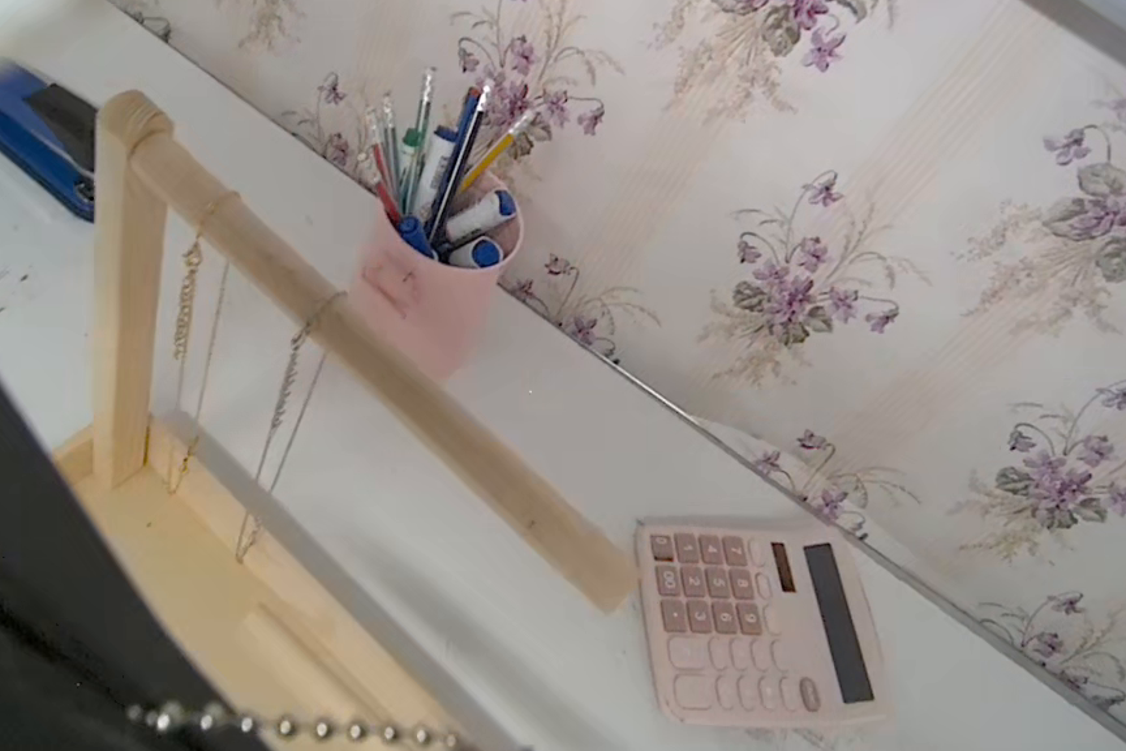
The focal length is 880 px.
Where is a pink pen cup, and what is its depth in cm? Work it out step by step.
Location: (422, 303)
Opposite edges: (361, 262), (494, 296)
Apparent span = √((494 - 361)² + (296 - 262)²) = 137 px
True span ≈ 8.4 cm
Distance from the camera = focal length × true span / apparent span = 880 × 8.4 / 137 = 54.0 cm
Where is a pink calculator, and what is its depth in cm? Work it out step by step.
Location: (761, 639)
Opposite edges: (648, 635), (870, 611)
Apparent span = √((870 - 648)² + (635 - 611)²) = 223 px
True span ≈ 14.9 cm
Distance from the camera = focal length × true span / apparent span = 880 × 14.9 / 223 = 58.8 cm
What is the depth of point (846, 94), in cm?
52.3
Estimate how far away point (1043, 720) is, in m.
0.625
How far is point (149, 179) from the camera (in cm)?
31.0
